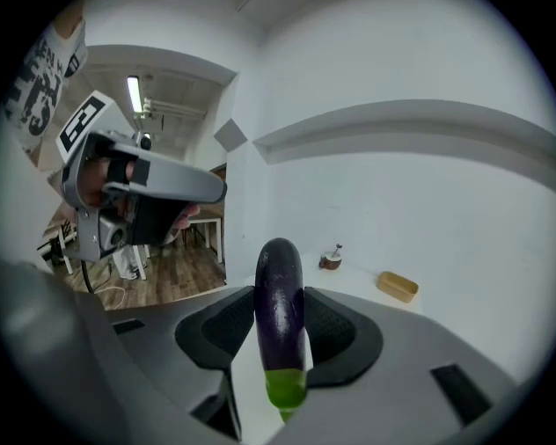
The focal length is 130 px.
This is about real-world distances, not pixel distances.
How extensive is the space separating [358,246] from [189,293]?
1.676 m

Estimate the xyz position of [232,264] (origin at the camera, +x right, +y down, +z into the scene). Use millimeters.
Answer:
(-437, 404, 1214)

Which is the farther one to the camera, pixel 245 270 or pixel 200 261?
pixel 200 261

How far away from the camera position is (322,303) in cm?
7.1

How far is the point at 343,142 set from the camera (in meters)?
0.583

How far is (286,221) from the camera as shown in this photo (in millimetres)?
940

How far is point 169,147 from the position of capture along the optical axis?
4099 mm

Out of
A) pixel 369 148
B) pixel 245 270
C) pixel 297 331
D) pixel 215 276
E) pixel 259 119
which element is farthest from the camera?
pixel 215 276

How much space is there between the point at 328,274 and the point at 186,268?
1986mm

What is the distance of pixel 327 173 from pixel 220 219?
1.639 meters

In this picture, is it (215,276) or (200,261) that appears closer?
(215,276)

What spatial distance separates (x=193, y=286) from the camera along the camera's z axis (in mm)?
1358

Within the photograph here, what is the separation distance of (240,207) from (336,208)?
69.5cm

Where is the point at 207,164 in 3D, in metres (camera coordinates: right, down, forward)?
(-1.180, -0.960, 1.961)

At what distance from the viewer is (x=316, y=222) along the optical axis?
0.760 metres

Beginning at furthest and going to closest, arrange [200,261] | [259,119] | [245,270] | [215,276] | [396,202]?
1. [200,261]
2. [215,276]
3. [245,270]
4. [259,119]
5. [396,202]

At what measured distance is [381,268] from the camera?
50.6 centimetres

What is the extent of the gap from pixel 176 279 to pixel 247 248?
1.246 m

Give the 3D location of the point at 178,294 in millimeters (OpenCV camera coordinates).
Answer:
(-1112, 798, 1169)

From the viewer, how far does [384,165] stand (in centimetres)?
46.0

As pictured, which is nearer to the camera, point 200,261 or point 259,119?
point 259,119

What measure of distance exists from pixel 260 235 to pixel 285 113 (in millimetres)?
905

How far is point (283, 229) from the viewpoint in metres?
0.963
